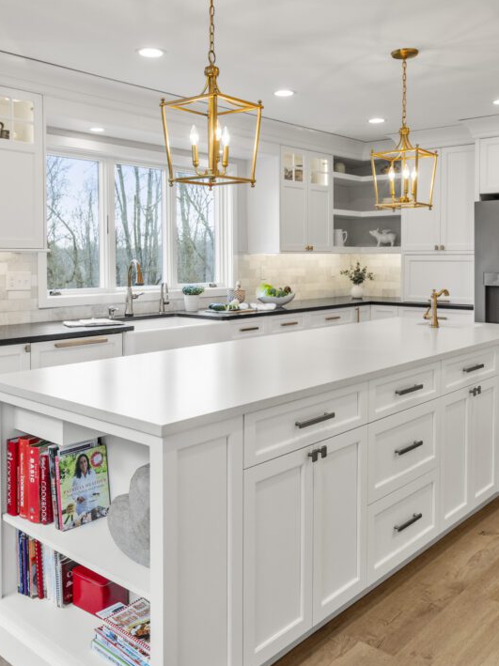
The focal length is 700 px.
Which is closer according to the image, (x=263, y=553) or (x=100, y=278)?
(x=263, y=553)

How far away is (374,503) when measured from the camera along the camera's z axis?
2520mm

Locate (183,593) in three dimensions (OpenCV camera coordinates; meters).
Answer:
(-0.17, 0.66, 1.72)

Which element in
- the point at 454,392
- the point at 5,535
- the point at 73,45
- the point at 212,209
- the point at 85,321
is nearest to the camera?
the point at 5,535

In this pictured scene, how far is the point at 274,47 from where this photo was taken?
3798 millimetres

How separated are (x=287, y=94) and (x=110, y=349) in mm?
2135

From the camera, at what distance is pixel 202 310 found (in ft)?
18.5

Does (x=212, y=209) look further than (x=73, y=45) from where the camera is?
Yes

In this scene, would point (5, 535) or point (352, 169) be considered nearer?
point (5, 535)

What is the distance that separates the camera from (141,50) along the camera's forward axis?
12.5ft

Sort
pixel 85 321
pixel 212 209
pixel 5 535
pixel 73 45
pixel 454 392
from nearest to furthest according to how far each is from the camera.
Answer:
pixel 5 535 → pixel 454 392 → pixel 73 45 → pixel 85 321 → pixel 212 209

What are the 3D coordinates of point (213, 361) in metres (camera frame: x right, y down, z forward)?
(-0.14, 0.11, 2.67)

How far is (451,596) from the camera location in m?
2.68

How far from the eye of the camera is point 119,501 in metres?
1.98

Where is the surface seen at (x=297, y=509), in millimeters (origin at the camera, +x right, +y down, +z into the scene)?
(147, 542, 2109)

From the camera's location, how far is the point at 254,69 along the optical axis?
421 centimetres

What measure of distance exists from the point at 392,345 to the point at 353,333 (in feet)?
1.70

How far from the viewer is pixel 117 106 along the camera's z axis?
4635 millimetres

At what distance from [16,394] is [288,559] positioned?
0.97 m

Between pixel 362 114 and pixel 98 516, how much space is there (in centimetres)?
419

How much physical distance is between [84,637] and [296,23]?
2.88m

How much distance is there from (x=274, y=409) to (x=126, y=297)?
10.9 feet

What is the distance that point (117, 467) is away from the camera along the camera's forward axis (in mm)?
2146
